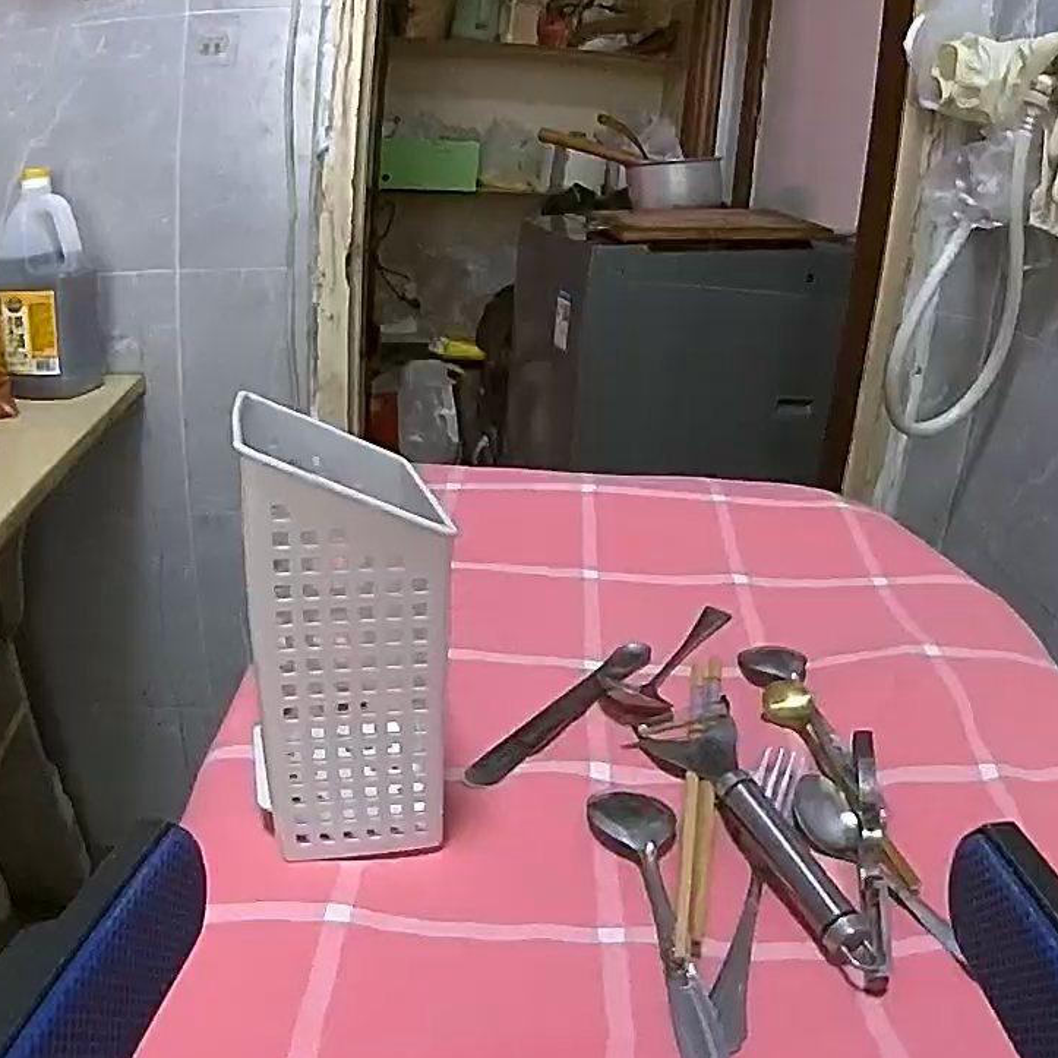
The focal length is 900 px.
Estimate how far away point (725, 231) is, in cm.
139.7
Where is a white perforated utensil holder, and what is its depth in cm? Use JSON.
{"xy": [344, 539], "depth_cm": 29.6}
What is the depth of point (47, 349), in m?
0.817
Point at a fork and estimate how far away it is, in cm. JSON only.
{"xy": [776, 770], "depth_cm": 42.4}
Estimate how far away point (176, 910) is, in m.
0.095
